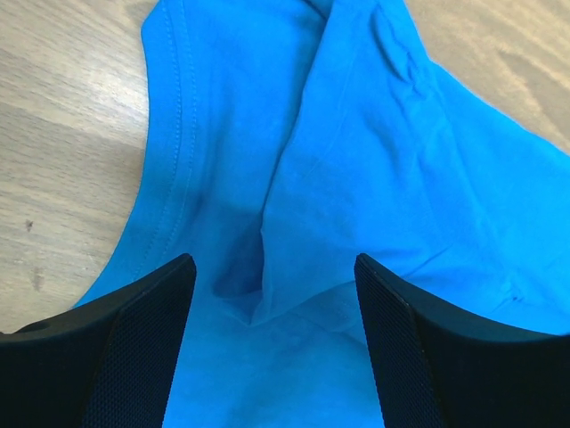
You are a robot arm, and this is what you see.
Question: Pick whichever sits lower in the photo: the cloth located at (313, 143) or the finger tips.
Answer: The finger tips are lower in the photo.

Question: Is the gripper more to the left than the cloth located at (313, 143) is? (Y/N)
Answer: Y

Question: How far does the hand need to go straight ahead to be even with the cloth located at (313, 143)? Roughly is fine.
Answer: Around 7 cm to go.

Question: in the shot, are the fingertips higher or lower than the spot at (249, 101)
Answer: In the shot, the fingertips appear lower than the spot at (249, 101).

